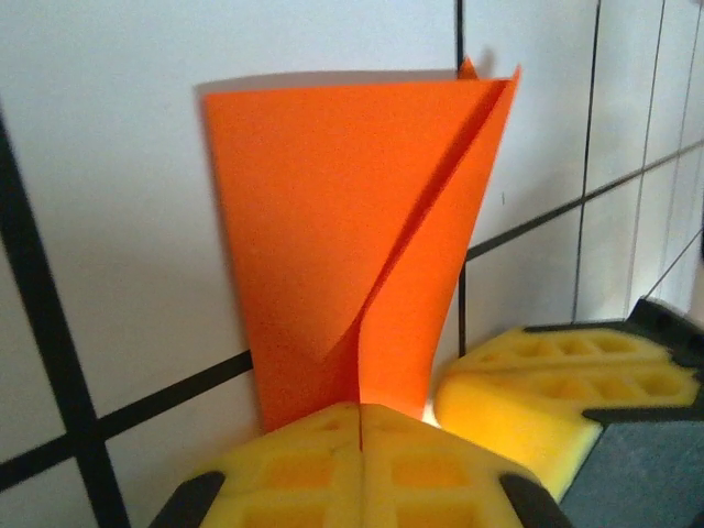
**Estimate how far the point at [389, 449] lies from the point at [480, 100] in the physical scene. [centimetres] Just the number.**
8.7

**Which is the more distant of the point at [672, 290] and the point at [80, 271]?**
point at [672, 290]

**Please tell me the depth of the point at [499, 463] as seen from the camera. [centimetres] Just the number.**
6.6

**Any idea how far the point at [499, 463] is from the point at [366, 162] (centimetres)? Just the number.**
6.0

**From where this photo was taken, how far away is the point at [389, 449] (centimetres)? Just the number.**
7.1

**In this image, is the point at [480, 100] over 6.4cm away from the camera? (Y/N)**
Y

**Is the point at [366, 162] in front of the point at [442, 240], as seen from the camera? (Y/N)**
Y

